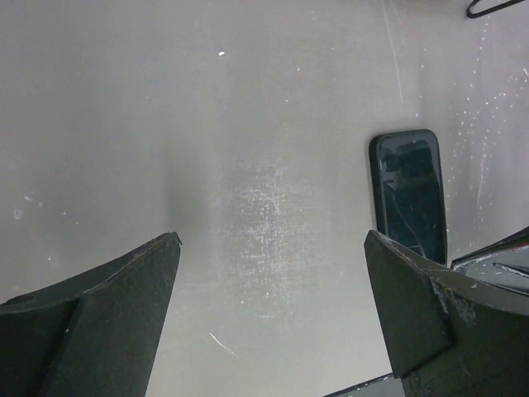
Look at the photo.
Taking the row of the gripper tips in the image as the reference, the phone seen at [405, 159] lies above it.
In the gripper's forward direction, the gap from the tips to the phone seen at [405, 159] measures 136 mm.
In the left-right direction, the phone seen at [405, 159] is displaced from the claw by 122 mm to the right.
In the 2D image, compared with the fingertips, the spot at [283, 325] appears lower.
